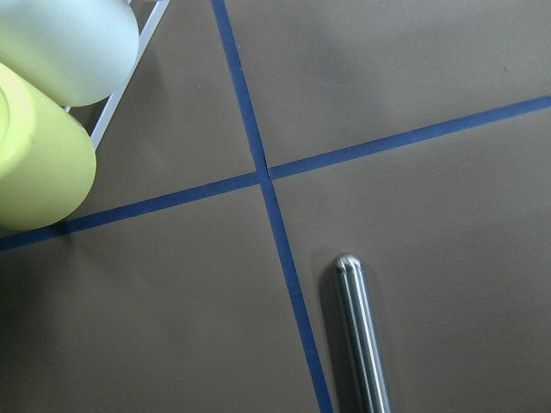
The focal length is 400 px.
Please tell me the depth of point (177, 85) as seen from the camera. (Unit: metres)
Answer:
0.307 metres
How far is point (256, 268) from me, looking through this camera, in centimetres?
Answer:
30.7 centimetres
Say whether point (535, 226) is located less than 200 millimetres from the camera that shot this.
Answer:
no
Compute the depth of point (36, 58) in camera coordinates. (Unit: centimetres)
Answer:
18.1 centimetres
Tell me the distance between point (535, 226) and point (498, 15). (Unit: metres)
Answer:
0.168 metres
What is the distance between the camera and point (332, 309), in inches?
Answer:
12.1 inches
